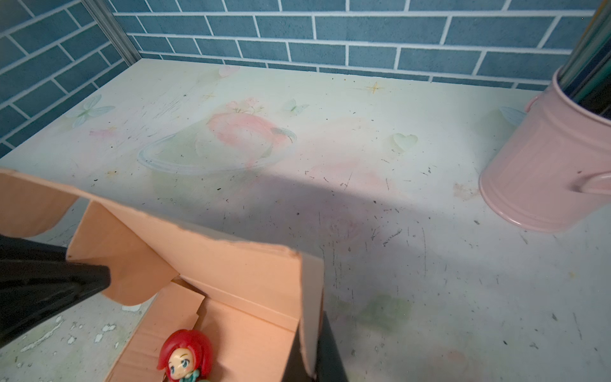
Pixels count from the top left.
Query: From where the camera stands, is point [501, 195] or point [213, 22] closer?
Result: Point [501, 195]
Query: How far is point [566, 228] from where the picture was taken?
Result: 0.218 m
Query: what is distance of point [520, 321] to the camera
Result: 0.186 m
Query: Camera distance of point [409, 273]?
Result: 0.217 m
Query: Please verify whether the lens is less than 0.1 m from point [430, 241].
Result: Nope
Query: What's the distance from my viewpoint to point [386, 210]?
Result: 0.259 m
